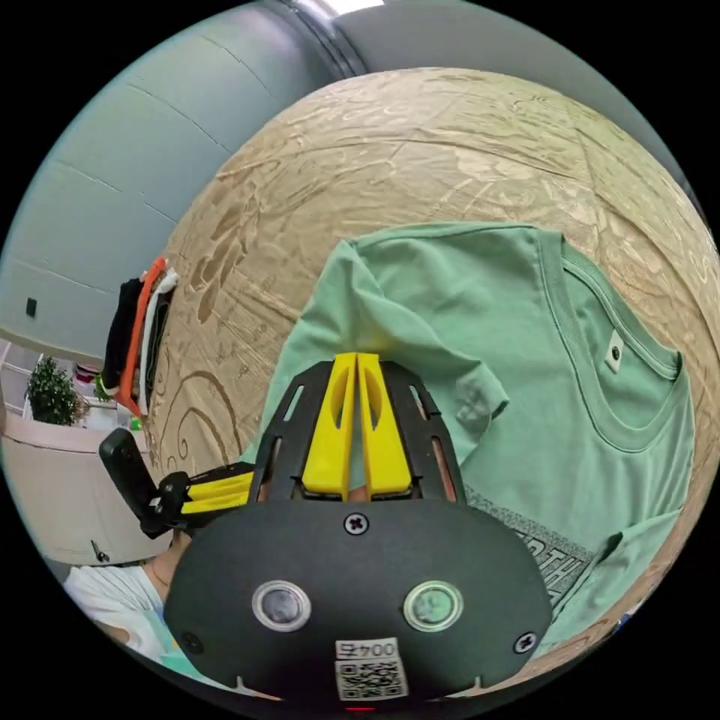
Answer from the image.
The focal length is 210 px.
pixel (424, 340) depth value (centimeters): 12.7
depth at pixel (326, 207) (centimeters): 20.8
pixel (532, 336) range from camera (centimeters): 11.7
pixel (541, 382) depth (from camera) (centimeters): 11.0
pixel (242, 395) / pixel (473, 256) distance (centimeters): 27.0
